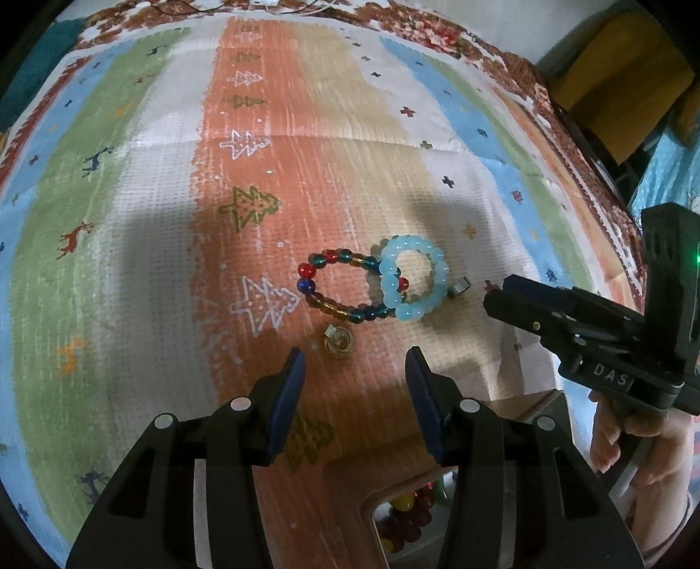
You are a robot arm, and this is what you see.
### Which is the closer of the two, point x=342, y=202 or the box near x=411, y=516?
The box near x=411, y=516

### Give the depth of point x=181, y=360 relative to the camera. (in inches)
4.8 in

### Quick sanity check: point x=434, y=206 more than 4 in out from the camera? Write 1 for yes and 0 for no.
1

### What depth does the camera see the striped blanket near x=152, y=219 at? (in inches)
5.5 in

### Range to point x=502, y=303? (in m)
0.146 m

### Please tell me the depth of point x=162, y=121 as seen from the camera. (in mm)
162 mm

